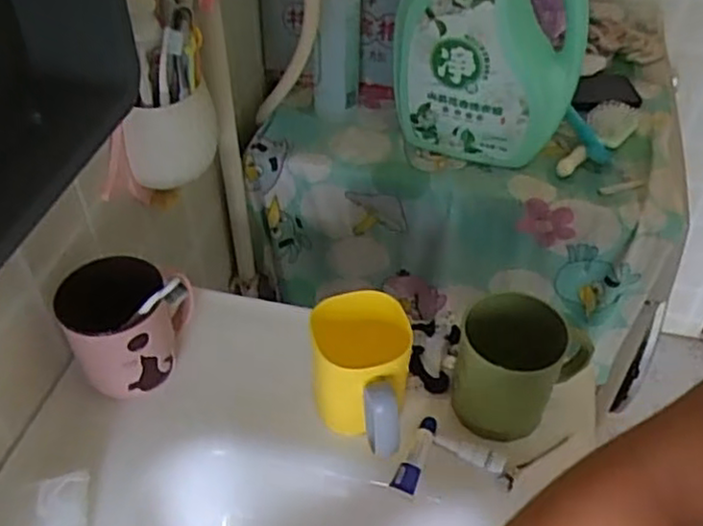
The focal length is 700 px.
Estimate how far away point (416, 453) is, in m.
0.577
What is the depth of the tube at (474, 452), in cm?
58.8
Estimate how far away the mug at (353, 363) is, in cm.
58.5
